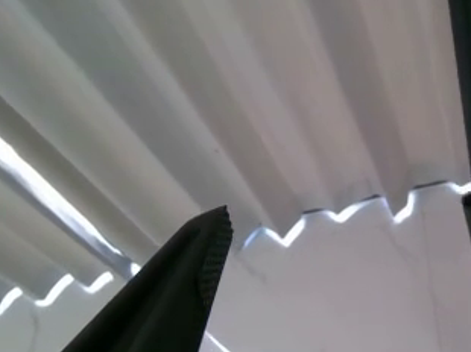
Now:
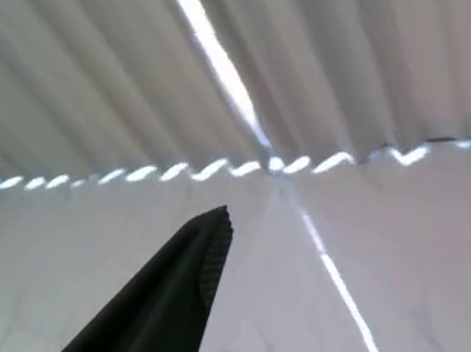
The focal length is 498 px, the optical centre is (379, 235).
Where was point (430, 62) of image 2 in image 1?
[288, 139]
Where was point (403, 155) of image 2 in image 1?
[282, 235]
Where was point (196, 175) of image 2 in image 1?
[40, 300]
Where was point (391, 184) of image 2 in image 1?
[272, 270]
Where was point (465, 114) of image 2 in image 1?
[337, 182]
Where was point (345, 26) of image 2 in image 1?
[180, 117]
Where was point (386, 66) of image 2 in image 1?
[239, 150]
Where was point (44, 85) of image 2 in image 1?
out of view
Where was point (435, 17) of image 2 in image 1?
[282, 95]
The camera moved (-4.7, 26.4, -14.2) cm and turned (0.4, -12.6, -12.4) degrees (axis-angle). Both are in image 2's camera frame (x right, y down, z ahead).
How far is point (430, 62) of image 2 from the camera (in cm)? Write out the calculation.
In image 1: (288, 139)
Lens distortion: small
With the camera's turn undone = (288, 139) rotated by (-0.4, 12.6, 12.4) degrees = (420, 138)
Parallax in y = 138 - 62 = 76 px
Pixels from centre = 138 - 235 = -97 px
Depth = (focal length * move down - pixels from centre * move ahead) / parallax = (498 * 26.4 - (-97) * (-14.2)) / 76 = (13147.2 - 1377.4) / 76 = 11769.8 / 76 = 154.9 cm
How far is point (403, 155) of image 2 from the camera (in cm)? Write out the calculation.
In image 1: (282, 235)
Lens distortion: small
With the camera's turn undone = (282, 235) rotated by (-0.4, 12.6, 12.4) degrees = (394, 230)
Parallax in y = 230 - 155 = 75 px
Pixels from centre = 230 - 235 = -5 px
Depth = (focal length * move down - pixels from centre * move ahead) / parallax = (498 * 26.4 - (-5) * (-14.2)) / 75 = (13147.2 - 71) / 75 = 13076.2 / 75 = 174.3 cm
